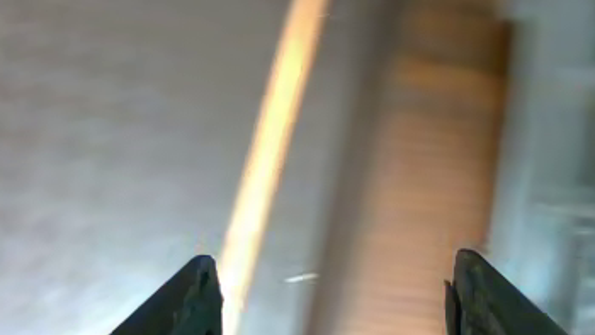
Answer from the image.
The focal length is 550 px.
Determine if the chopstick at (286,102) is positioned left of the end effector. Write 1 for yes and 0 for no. 1
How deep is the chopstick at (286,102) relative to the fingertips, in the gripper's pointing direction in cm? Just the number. 14.0
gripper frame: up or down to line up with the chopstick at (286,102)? down
